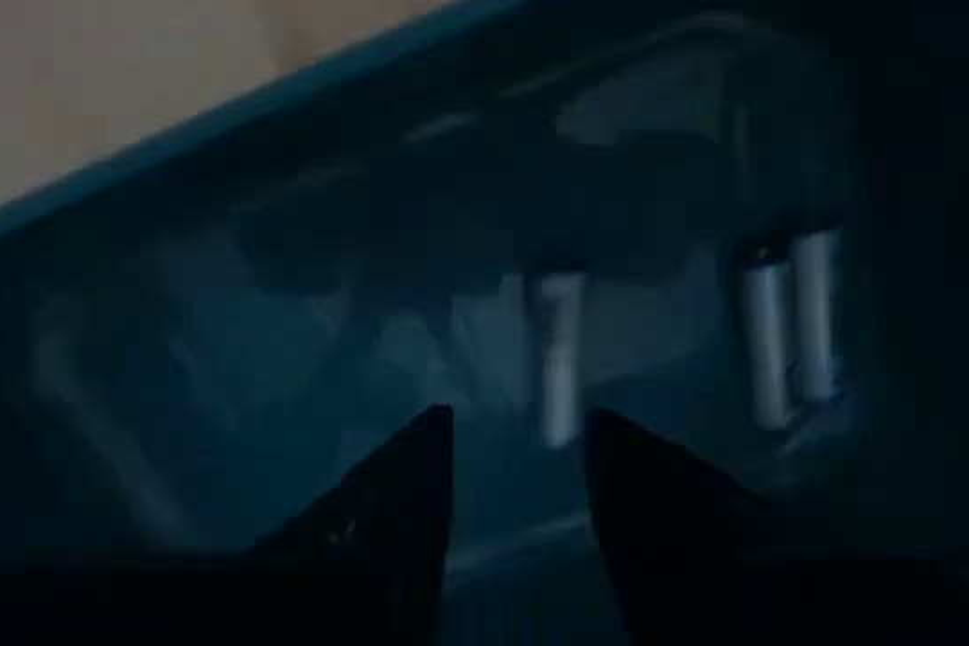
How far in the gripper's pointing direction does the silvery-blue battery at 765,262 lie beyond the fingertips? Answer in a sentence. The remaining forward travel before the fingers are even with the silvery-blue battery at 765,262 is 2.4 centimetres.
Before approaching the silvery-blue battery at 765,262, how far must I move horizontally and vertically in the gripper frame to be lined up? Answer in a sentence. To line the gripper up with the silvery-blue battery at 765,262 in its own frame, it should move 5.3 centimetres right and 2.5 centimetres up.
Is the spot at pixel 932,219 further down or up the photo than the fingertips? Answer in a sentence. In the photo, the spot at pixel 932,219 appears further up.
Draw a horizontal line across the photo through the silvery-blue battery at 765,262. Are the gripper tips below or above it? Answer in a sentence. The gripper tips appear below the silvery-blue battery at 765,262 in the photo.
